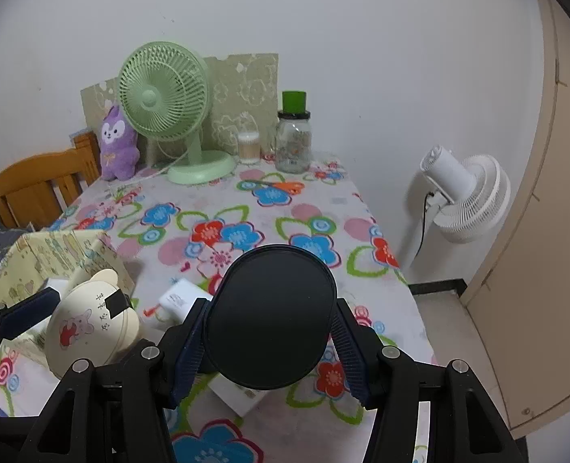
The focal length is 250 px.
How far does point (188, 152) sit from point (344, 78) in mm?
441

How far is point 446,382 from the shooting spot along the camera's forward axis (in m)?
0.058

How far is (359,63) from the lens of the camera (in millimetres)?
525

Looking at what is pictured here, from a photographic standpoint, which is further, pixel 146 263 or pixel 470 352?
pixel 470 352

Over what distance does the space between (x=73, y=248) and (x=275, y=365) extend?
0.307 metres

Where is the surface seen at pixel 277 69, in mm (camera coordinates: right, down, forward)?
(-14, -412, 534)

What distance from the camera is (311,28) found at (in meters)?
0.466

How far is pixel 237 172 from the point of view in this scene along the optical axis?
0.564 m

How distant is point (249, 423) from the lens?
17.1 cm

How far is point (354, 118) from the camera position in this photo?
622 millimetres

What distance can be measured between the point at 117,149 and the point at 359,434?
73.4 centimetres

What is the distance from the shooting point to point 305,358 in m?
0.092

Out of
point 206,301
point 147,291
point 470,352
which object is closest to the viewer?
point 206,301

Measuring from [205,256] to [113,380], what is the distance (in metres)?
0.287

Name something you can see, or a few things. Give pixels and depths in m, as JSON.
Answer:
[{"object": "dark disc", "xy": [269, 315], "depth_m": 0.105}]

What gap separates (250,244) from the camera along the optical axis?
363 mm

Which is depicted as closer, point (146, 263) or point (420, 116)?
point (146, 263)

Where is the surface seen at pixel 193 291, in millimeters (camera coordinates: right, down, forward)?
(-101, 67, 258)
